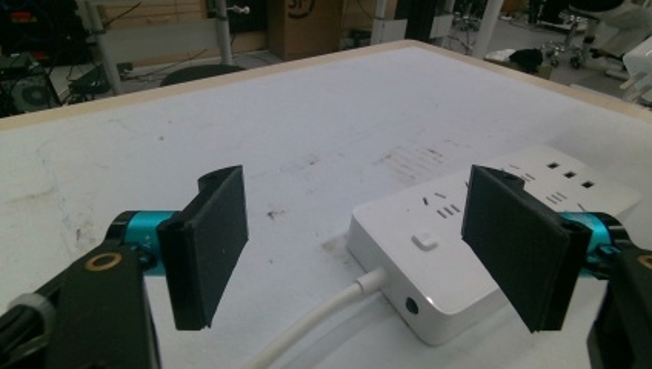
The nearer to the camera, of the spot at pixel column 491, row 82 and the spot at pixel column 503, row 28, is the spot at pixel column 491, row 82.
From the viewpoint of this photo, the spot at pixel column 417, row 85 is 19.0 inches away.
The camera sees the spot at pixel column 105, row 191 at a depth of 10.1 inches.
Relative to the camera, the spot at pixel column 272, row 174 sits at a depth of 11.3 inches.
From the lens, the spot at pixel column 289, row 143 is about 13.0 inches away.
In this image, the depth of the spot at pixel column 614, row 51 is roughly 111.2 inches.
